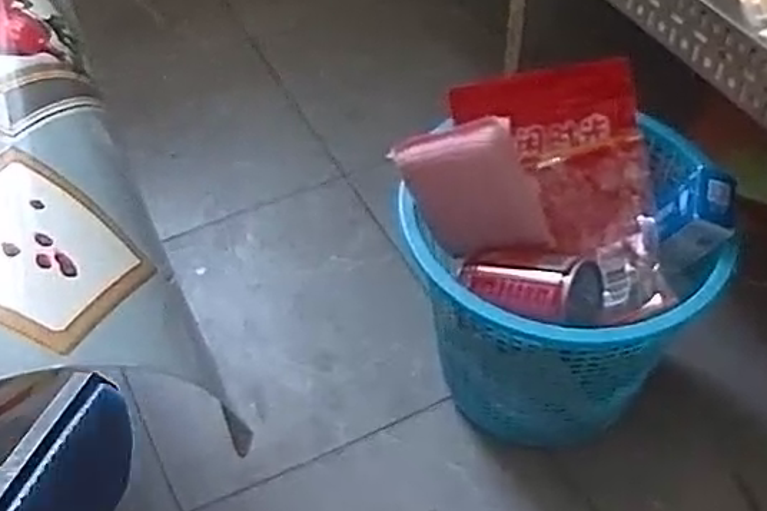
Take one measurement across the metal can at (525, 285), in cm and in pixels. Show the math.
Physical span ≈ 10.0 cm
Edges: (459, 279), (604, 294)
Span in the image = √((604 - 459)² + (294 - 279)²) = 146 px
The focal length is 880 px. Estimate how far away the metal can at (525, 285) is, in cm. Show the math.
Depth = focal length × physical span / span in the image = 880 × 10.0 / 146 = 60.3 cm
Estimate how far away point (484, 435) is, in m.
0.723
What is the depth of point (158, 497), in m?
0.649
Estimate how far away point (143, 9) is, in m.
1.153
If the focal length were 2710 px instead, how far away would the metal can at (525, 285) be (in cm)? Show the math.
Depth = focal length × physical span / span in the image = 2710 × 10.0 / 146 = 185.6 cm
